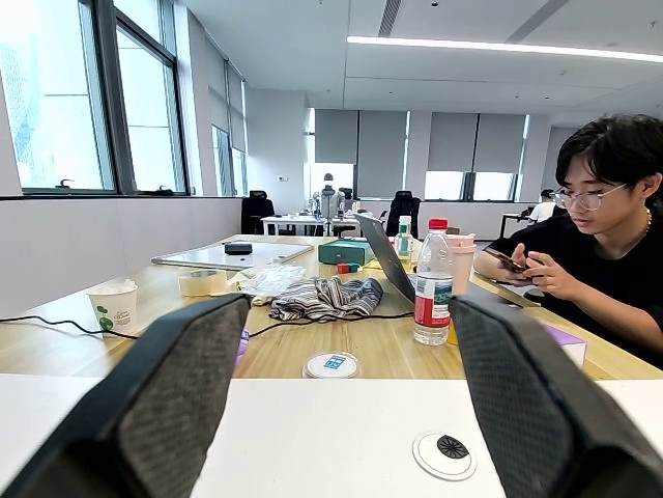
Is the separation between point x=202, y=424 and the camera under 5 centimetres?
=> no
